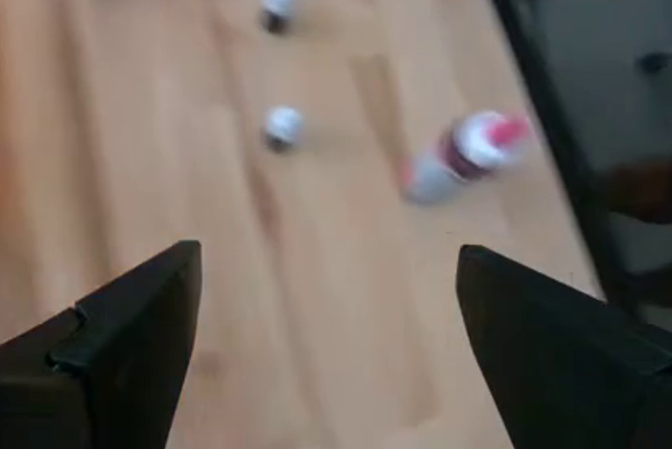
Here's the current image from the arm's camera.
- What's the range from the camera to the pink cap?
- ~0.265 metres
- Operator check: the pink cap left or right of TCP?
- right
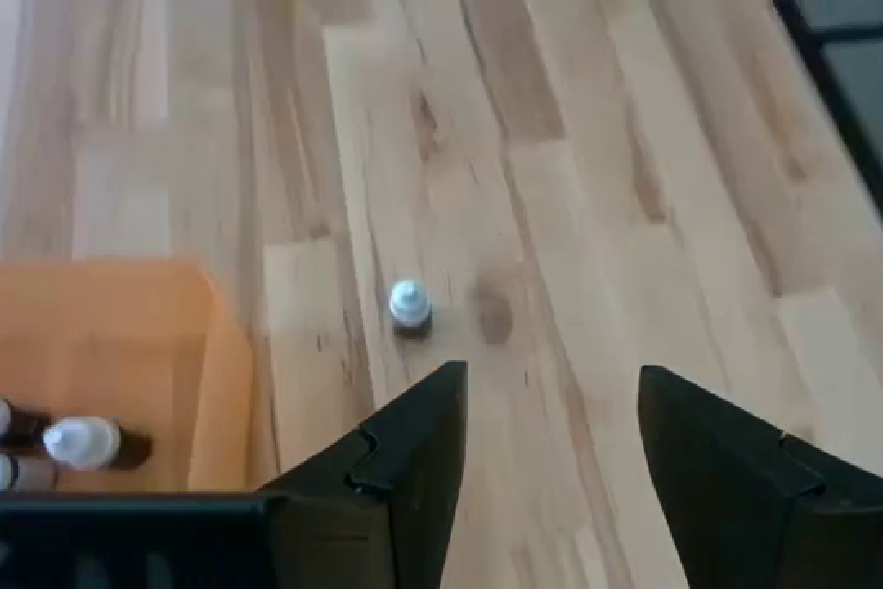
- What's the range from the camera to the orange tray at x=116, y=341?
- ~0.241 metres
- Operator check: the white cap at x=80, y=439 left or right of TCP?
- left
